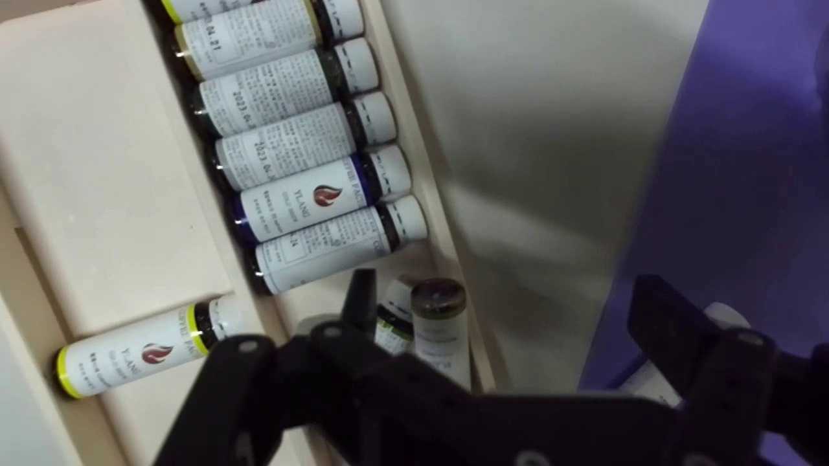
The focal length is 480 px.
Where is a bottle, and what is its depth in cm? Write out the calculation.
Location: (243, 101)
Endpoints: (193, 116), (374, 62)
Apparent size = sqrt((374 - 193)^2 + (116 - 62)^2) = 189 px
Real size ≈ 7.8 cm
Depth = focal length * real size / apparent size = 480 * 7.8 / 189 = 19.8 cm
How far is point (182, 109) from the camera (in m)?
0.19
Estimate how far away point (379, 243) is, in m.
0.21
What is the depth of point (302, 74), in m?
0.20
